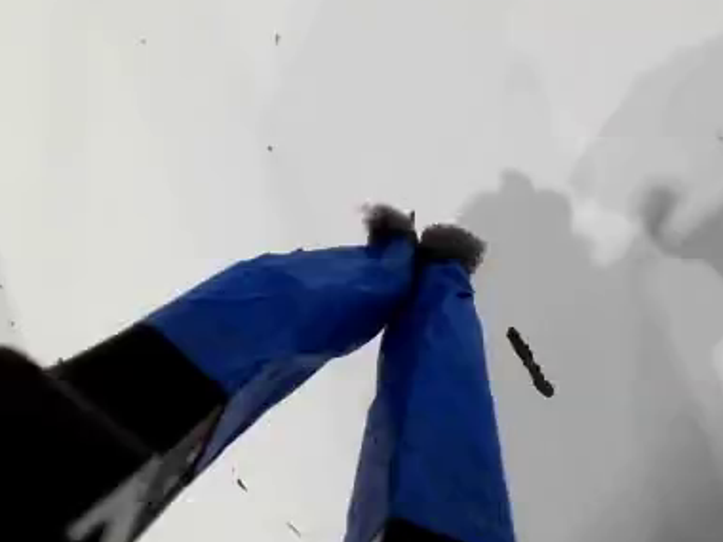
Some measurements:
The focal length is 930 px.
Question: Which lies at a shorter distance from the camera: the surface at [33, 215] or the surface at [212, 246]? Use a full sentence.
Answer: Between the surface at [33, 215] and the surface at [212, 246], the one closer to the camera is the surface at [212, 246].

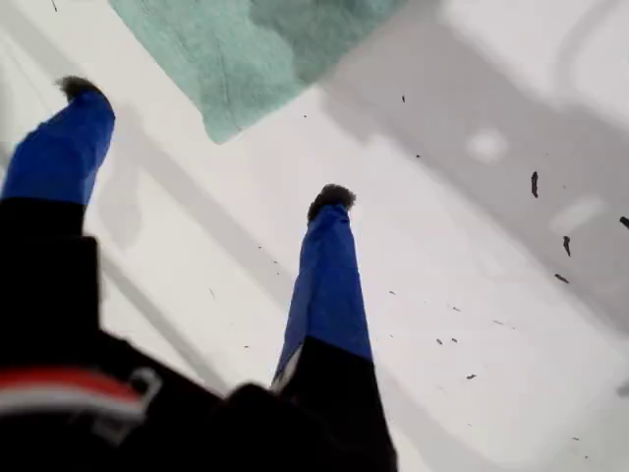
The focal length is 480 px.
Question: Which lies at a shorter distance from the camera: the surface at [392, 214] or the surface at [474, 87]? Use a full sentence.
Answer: Between the surface at [392, 214] and the surface at [474, 87], the one closer to the camera is the surface at [474, 87].

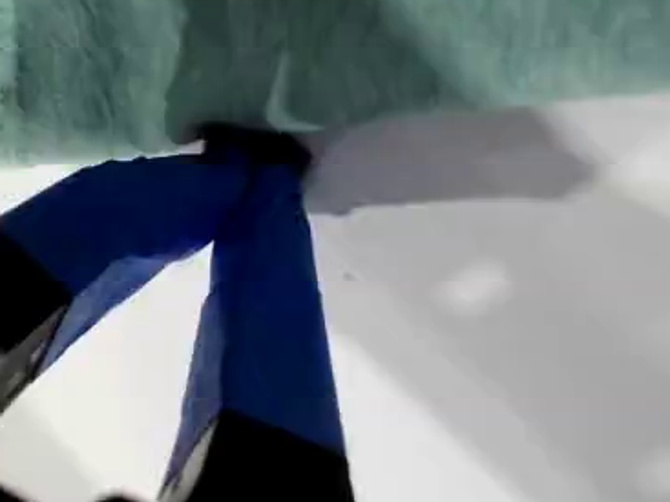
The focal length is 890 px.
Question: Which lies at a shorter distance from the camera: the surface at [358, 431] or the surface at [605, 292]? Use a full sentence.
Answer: Between the surface at [358, 431] and the surface at [605, 292], the one closer to the camera is the surface at [605, 292].

